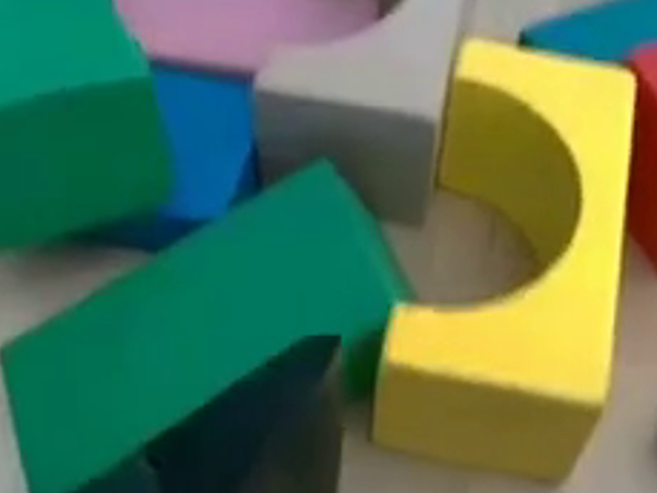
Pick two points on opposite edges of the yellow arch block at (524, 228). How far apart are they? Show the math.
Physical size ≈ 6.4 cm
Edges: (476, 465), (559, 58)
Apparent size = sqrt((559 - 476)^2 + (465 - 58)^2) = 415 px
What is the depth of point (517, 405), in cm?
12.1
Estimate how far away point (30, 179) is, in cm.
13.0
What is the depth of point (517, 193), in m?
0.158
